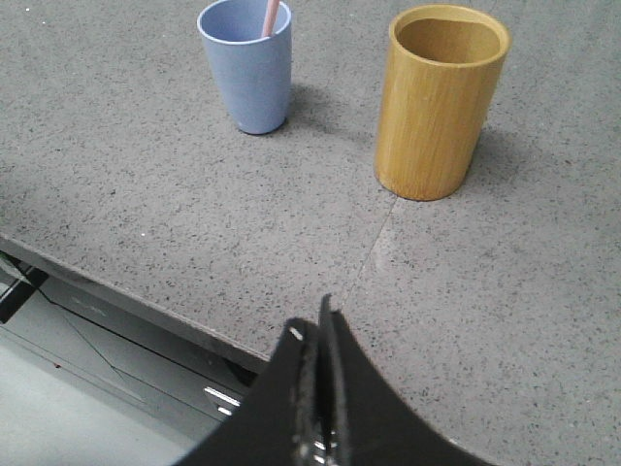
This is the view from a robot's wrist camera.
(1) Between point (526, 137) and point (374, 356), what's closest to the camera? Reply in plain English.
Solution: Point (374, 356), I think.
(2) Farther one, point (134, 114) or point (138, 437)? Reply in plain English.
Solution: I'd go with point (138, 437).
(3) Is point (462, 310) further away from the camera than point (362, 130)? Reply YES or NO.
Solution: NO
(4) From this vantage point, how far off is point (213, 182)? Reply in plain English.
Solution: Depth: 43.1 centimeters.
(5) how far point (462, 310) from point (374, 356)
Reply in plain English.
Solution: The distance is about 7.4 centimeters.
